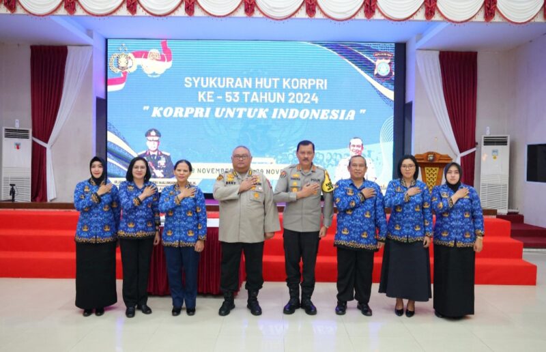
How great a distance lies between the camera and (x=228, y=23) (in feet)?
23.1

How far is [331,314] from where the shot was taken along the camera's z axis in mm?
3590

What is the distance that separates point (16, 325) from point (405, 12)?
15.2 feet

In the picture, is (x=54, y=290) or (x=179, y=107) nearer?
(x=54, y=290)

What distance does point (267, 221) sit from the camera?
3541 millimetres

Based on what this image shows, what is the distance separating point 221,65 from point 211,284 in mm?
4843

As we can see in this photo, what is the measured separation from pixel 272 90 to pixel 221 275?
4856mm

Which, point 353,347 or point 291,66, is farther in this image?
point 291,66

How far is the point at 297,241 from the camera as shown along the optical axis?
3.58 m

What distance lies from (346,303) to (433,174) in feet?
8.18

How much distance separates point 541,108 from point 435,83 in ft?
5.52

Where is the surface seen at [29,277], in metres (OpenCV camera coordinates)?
(-2.51, 1.05, 4.59)

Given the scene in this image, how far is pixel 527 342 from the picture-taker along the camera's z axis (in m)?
3.06

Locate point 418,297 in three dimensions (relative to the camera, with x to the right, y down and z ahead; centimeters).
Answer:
(113, 95, 348)

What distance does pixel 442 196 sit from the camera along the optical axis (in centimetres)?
343

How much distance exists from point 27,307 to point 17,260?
3.74 feet

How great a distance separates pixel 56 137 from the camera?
797 centimetres

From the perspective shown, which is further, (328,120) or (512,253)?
(328,120)

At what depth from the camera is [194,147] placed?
25.9ft

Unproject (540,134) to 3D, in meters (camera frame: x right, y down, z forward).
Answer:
(4.27, -0.66, 7.09)

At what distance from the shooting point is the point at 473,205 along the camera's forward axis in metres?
3.46

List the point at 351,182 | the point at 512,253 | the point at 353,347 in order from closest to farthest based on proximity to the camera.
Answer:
1. the point at 353,347
2. the point at 351,182
3. the point at 512,253

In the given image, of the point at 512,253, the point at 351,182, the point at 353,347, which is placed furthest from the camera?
the point at 512,253
